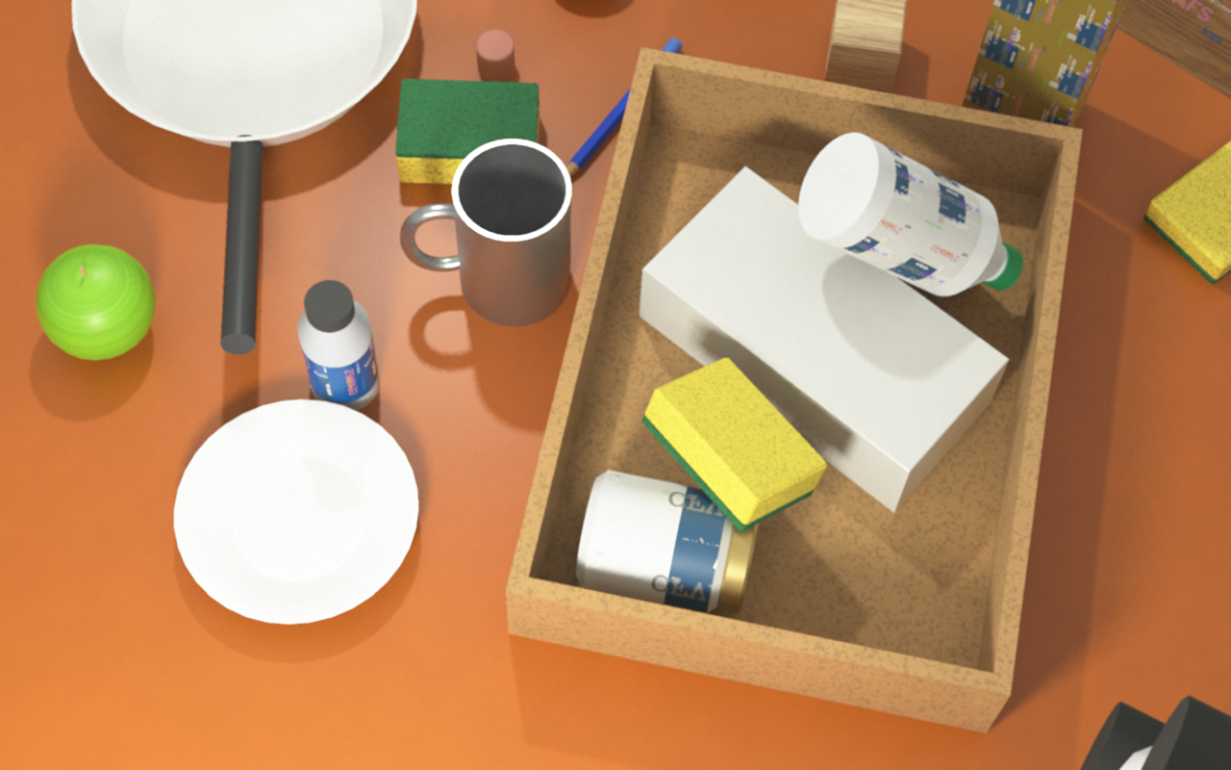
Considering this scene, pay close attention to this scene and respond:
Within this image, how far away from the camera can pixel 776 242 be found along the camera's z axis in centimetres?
132.4

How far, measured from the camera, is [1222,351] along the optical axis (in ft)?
4.505

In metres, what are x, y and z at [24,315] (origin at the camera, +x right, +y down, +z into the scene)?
(-0.394, -0.047, 1.363)

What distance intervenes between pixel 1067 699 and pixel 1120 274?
30.9cm

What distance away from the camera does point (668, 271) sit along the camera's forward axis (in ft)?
4.304

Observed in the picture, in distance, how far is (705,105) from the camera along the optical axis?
1406 millimetres

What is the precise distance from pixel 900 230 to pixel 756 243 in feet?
0.367

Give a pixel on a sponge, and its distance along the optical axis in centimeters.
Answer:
(734,443), 122.7 centimeters

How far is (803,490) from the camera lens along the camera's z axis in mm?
1240

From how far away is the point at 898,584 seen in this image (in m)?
1.290

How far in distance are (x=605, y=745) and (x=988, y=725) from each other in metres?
0.232

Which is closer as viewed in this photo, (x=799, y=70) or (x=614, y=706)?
(x=614, y=706)

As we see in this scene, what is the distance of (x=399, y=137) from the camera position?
4.552 feet

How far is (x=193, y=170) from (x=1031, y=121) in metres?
0.573

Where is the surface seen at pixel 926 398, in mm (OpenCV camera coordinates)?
(194, 9, 1276)

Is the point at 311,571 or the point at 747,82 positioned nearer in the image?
the point at 311,571

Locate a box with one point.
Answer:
(821, 338)

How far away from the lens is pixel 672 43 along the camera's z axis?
1.462m

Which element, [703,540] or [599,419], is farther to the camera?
[599,419]
